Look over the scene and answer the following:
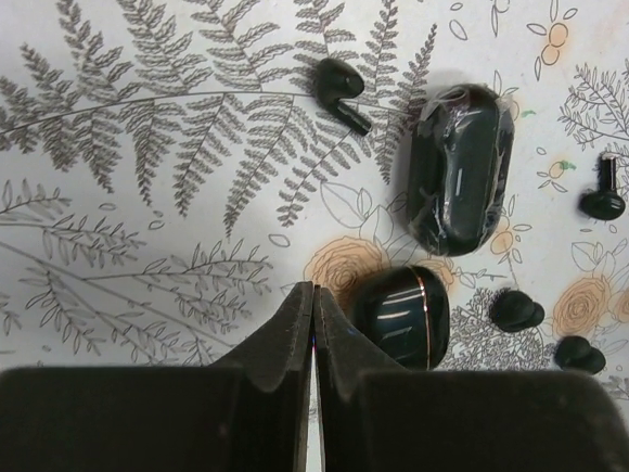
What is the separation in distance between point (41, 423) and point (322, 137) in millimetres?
141

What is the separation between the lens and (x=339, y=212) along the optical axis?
0.173m

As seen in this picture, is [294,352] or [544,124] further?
[544,124]

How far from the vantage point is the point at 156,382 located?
3.4 centimetres

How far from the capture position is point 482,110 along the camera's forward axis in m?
0.149

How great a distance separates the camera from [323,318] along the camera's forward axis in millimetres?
110

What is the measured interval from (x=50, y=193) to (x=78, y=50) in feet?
0.152

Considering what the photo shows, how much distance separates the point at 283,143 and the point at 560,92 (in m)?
0.126

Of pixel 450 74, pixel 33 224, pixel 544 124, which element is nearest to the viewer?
pixel 33 224

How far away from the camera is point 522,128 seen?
186mm

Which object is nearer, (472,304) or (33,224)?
(33,224)

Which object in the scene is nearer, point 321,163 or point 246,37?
point 246,37

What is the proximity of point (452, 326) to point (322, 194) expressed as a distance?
10.0 centimetres

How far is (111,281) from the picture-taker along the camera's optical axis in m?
0.155

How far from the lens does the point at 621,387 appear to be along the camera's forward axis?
0.899ft

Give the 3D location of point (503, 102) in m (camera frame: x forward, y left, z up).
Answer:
(0.153, -0.068, 0.048)

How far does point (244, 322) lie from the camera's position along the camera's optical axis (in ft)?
0.579

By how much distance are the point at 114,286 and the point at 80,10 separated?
0.298 ft

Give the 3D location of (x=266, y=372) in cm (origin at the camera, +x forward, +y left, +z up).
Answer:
(7.5, 0.9, -2.4)

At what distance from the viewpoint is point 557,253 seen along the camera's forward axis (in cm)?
21.7

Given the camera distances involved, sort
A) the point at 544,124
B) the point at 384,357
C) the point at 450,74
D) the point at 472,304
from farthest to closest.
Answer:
the point at 472,304
the point at 544,124
the point at 450,74
the point at 384,357

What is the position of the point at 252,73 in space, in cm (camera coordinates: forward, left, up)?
(14.6, 2.1, 5.6)

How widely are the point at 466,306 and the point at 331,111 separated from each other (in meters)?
0.120
